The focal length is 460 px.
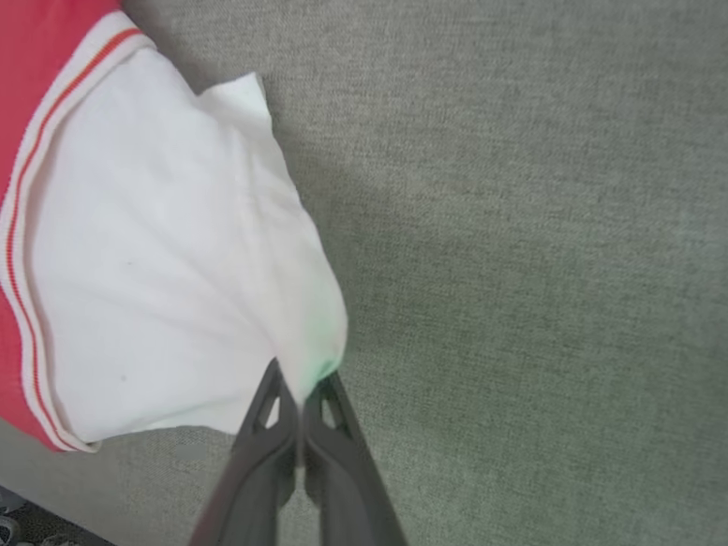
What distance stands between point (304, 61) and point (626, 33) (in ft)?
0.305

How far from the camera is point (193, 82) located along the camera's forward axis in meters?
0.161

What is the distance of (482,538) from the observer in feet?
0.485

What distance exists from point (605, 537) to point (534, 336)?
6.1 cm

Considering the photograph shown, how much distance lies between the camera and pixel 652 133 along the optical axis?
135mm

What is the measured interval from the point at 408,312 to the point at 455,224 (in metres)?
0.030

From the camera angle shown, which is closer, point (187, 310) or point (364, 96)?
point (187, 310)

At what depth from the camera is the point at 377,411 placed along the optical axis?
0.499ft

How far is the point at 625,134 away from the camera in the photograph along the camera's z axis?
0.136 m

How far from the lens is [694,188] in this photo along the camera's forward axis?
13.3 centimetres

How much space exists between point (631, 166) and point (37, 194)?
6.93 inches

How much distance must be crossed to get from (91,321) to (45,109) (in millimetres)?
72

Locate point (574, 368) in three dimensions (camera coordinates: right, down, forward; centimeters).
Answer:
(5.9, 2.7, 13.8)

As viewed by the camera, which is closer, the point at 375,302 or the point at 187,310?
the point at 187,310

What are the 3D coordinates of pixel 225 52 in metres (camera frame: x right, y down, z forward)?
(-0.049, -0.078, 0.159)

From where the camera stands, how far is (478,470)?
0.146 metres

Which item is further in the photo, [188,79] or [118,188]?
[188,79]

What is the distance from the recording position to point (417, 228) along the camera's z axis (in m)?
0.146

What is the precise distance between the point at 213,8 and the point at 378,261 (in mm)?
109

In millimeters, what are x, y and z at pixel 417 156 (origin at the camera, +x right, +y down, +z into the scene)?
(16, -35, 146)

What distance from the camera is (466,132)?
143 millimetres
